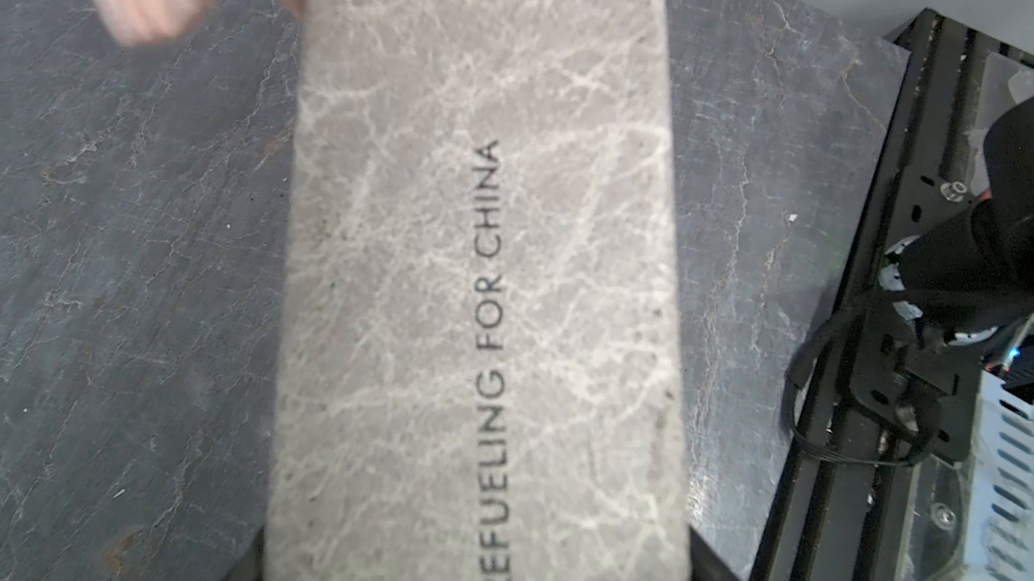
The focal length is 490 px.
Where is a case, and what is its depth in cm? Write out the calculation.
Location: (391, 265)
Edges: (285, 293), (677, 303)
Size in pixels = √((677 - 285)² + (303 - 293)²) = 392 px
Actual size ≈ 6.3 cm
Depth = focal length × actual size / size in pixels = 490 × 6.3 / 392 = 7.9 cm
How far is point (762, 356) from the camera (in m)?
0.310
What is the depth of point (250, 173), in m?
0.339
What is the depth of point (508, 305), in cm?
7.8
